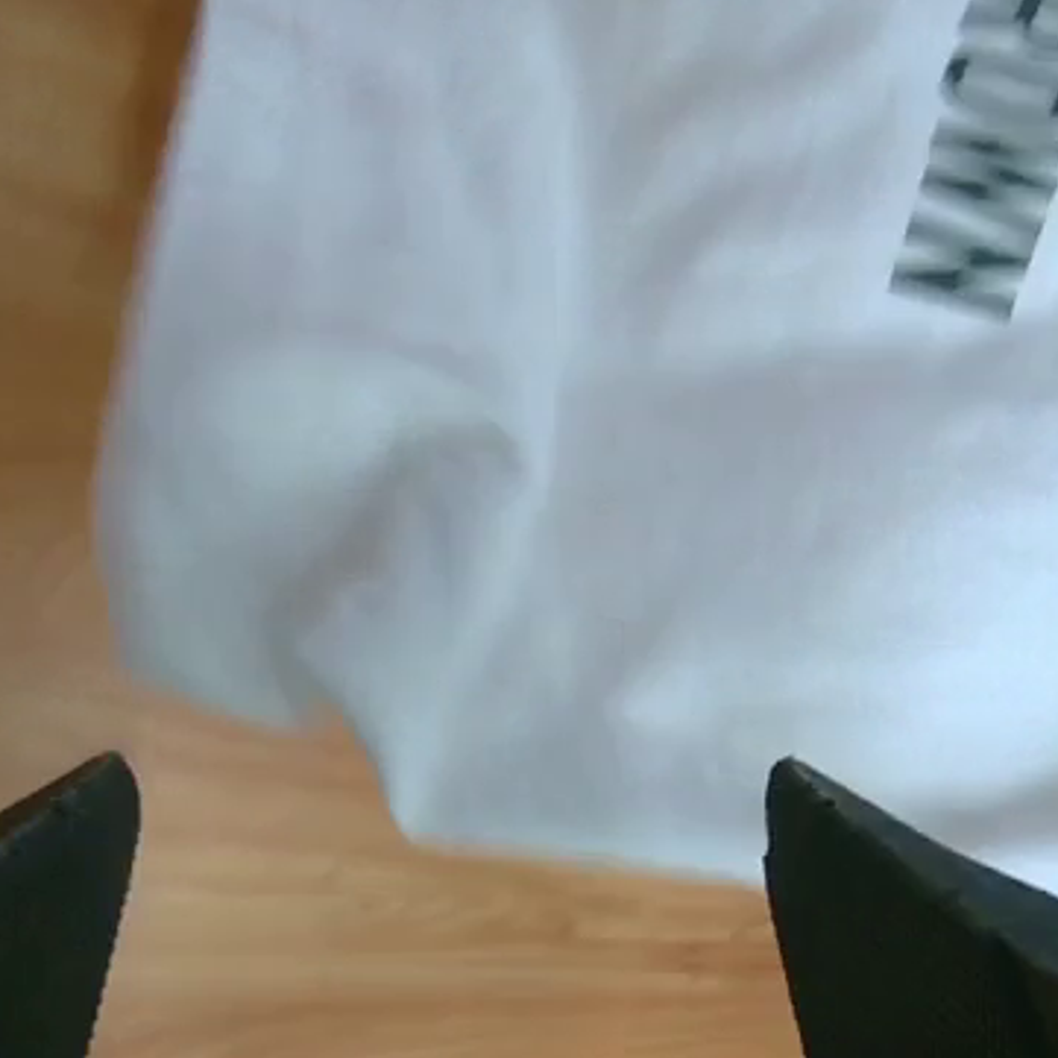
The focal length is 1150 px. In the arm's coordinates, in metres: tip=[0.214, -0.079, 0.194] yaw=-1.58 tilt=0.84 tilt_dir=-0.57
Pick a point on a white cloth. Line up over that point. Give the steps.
White cloth: pixel (584, 429)
Going straight down, the gripper lands at: (92, 597)
Gap right in the picture ≈ 0.081 m
Gap up in the picture ≈ 0.046 m
Picture right, in the arm's axes = (cos(yaw), sin(yaw)) = (cos(-1.58), sin(-1.58)) = (-0.009, -1.000)
Picture up, in the arm's axes = (-sin(yaw), cos(yaw)) = (1.000, -0.009)
Move = gap right × picture right + gap up × picture up = 0.081 × (-0.009, -1.000) + 0.046 × (1.000, -0.009) = (0.045, -0.081) m
Goal = tip + move = (0.214, -0.079) + (0.045, -0.081) = (0.259, -0.160) m
Distance to move = √(0.045² + (-0.081)²) = 0.093 m
Already lined up (within 0.02 m)? 0.093 ≥ 0.02, so no
